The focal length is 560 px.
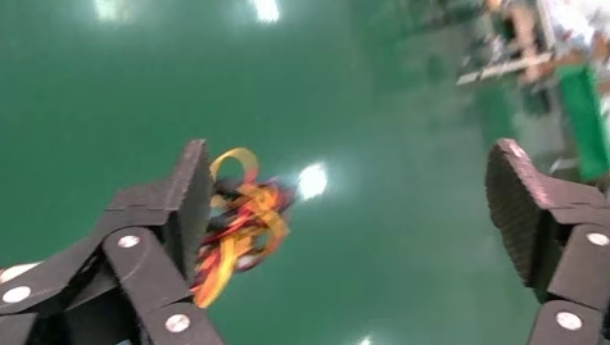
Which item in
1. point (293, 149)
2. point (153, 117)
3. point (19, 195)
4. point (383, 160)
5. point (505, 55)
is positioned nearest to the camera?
point (19, 195)

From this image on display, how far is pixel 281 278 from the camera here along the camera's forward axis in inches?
73.87

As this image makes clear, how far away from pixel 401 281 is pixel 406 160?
60.8cm

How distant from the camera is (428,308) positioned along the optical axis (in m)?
2.695

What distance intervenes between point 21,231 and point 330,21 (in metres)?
1.611

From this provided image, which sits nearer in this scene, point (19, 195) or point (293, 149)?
point (19, 195)

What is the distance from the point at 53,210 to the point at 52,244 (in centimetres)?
7.6

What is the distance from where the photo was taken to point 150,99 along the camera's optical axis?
5.157 feet

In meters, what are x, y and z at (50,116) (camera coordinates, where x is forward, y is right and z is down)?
(1.331, -0.606, -0.135)

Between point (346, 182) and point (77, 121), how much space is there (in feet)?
3.875

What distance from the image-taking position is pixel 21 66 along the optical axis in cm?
129.6

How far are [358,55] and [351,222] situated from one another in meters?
0.805

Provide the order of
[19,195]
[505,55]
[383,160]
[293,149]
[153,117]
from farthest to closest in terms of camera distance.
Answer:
[505,55], [383,160], [293,149], [153,117], [19,195]

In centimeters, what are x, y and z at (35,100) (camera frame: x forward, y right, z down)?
(130.7, -63.3, -16.9)

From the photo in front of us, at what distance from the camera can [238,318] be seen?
168.6cm

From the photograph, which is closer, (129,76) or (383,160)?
(129,76)

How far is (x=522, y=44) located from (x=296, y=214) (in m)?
2.681

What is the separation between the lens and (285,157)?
2.018 metres

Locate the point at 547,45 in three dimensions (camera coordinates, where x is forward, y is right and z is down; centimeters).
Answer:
(367.0, 162.1, -85.0)

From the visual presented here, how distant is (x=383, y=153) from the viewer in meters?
2.602

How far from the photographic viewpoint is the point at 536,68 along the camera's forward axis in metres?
4.066

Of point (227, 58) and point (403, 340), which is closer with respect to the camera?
point (227, 58)

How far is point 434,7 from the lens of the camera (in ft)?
11.309
